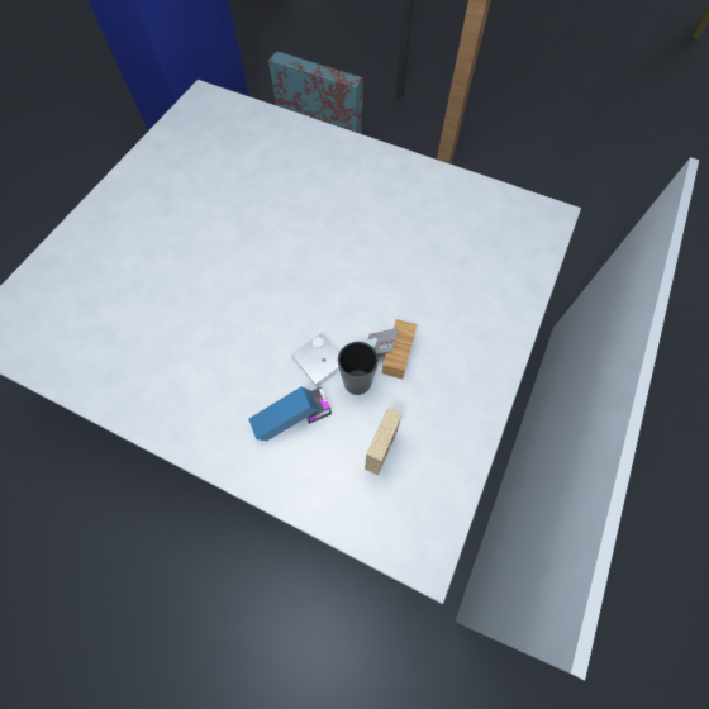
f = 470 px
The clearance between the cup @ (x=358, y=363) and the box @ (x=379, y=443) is 83 millimeters.
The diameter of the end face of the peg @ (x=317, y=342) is 27 millimeters.
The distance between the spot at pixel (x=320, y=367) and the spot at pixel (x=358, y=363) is 90 millimeters.
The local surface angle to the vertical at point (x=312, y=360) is 89°.
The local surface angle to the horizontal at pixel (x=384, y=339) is 44°.
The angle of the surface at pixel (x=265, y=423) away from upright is 67°.
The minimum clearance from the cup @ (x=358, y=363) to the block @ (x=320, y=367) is 12 millimeters.
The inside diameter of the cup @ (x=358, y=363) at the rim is 79 millimeters.
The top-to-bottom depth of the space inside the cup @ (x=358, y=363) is 124 millimeters.
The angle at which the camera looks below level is 65°.
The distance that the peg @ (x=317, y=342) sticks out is 7 millimeters.
